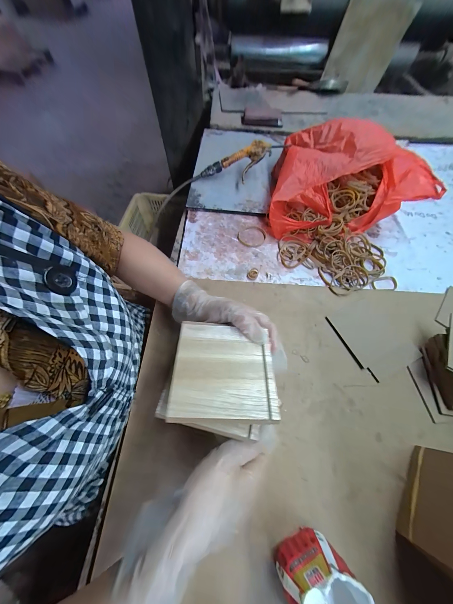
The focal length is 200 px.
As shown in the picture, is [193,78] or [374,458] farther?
[193,78]

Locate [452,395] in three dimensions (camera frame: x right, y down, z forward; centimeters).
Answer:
(34.9, 14.5, 30.4)

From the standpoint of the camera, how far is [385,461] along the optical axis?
280 millimetres

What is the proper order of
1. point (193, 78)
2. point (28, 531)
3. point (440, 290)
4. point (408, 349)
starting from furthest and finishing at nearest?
point (193, 78)
point (440, 290)
point (408, 349)
point (28, 531)

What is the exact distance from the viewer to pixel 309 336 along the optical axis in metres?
0.363

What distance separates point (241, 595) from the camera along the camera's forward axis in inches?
8.39

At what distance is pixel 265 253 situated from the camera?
0.450 meters

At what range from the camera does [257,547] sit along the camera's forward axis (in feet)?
0.758

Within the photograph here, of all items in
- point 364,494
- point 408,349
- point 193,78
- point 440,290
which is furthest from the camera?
point 193,78

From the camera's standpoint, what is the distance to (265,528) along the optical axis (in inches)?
9.44

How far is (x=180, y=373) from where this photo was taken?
0.690 ft

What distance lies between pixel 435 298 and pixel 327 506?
43.8 cm

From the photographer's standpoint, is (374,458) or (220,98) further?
(220,98)

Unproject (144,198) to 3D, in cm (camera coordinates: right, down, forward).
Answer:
(-42.5, -53.5, 101.8)

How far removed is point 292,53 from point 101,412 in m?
1.500

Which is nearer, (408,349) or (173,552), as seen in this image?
(173,552)

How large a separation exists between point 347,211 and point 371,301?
0.227 meters

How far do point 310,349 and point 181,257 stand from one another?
31.9 cm

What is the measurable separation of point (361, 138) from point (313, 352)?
517mm

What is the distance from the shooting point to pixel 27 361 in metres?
0.145

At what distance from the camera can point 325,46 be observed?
0.968 meters

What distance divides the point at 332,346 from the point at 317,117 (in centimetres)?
92.8

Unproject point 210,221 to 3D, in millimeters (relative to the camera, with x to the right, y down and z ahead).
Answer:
(-39, -200, 487)
